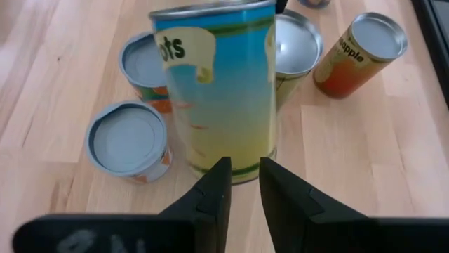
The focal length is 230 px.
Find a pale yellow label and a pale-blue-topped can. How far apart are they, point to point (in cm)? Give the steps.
Pale yellow label: at (186, 43), depth ~ 10.1 cm
Pale-blue-topped can: at (214, 37), depth ~ 9.8 cm
Offset across the image ~ 1.3 cm
Depth offset = 10.1 - 9.8 = 0.3 cm
Total distance = sqrt(offset across the image**2 + depth offset**2) = sqrt(1.3**2 + 0.3**2) = 1.3 cm
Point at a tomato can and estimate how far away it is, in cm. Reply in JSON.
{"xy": [139, 60], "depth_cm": 21.9}
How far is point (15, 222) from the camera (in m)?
0.243
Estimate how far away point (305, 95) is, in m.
0.338
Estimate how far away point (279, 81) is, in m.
0.186
